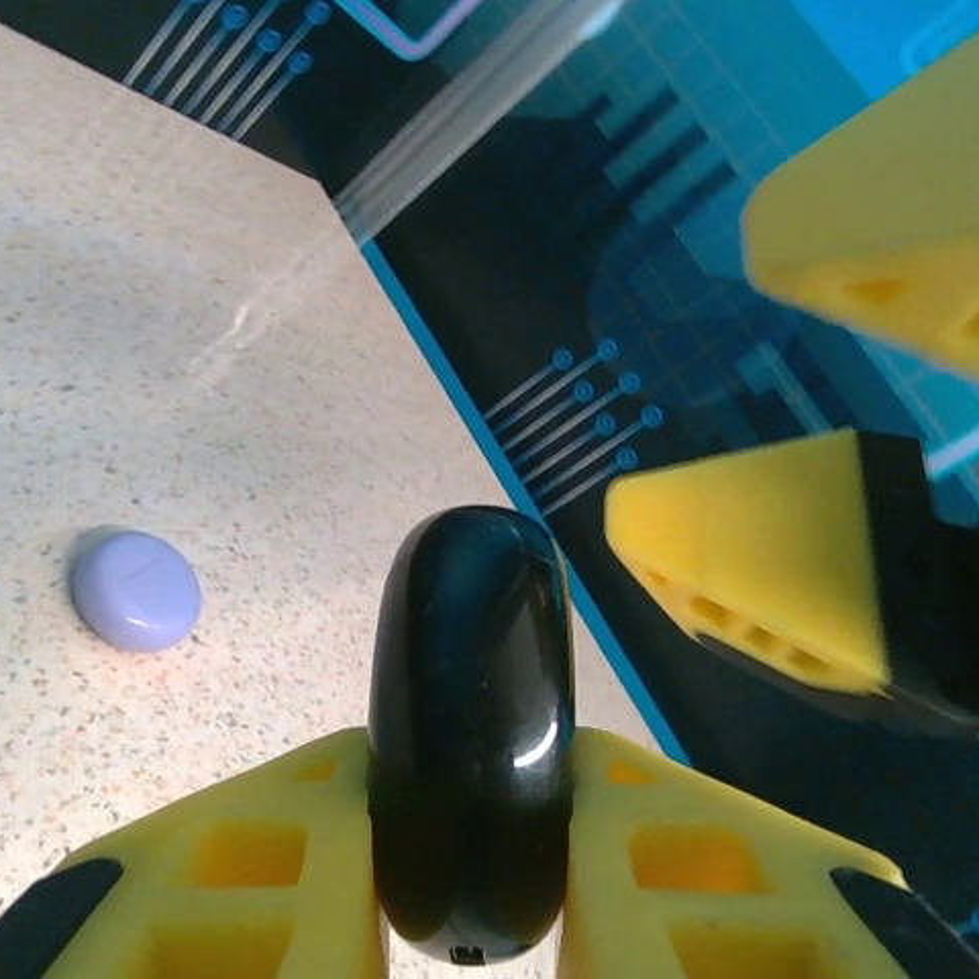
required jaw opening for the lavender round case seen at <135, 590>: 48 mm
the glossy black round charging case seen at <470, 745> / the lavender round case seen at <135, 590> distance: 258 mm
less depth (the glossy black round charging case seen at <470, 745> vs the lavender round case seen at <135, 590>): the glossy black round charging case
